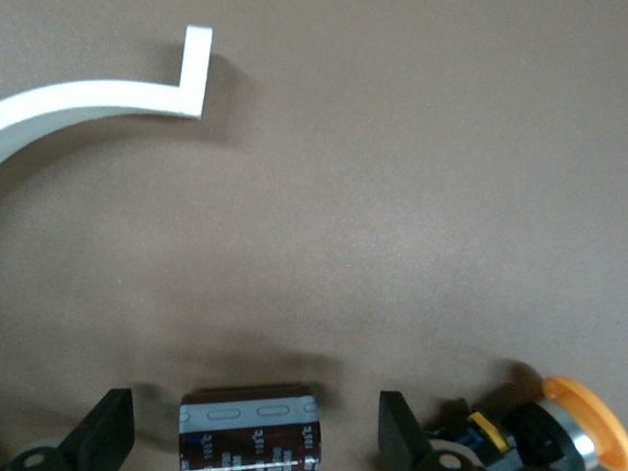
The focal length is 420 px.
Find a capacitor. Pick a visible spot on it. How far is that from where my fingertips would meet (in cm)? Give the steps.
Where the fingertips would meet: pixel (256, 415), depth ~ 16.4 cm
Capacitor: pixel (250, 443), depth ~ 13.2 cm
Forward = object depth - fingertip depth = 13.2 - 16.4 = -3.2 cm
Right of the fingertips ~ 0.0 cm
Down from the fingertips ~ -0.3 cm
Distance = sqrt(forward**2 + right**2 + down**2) = sqrt((-3.2)**2 + 0.0**2 + (-0.3)**2) = 3.2 cm
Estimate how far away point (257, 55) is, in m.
0.145
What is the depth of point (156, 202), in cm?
14.4
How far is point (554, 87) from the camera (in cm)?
16.4
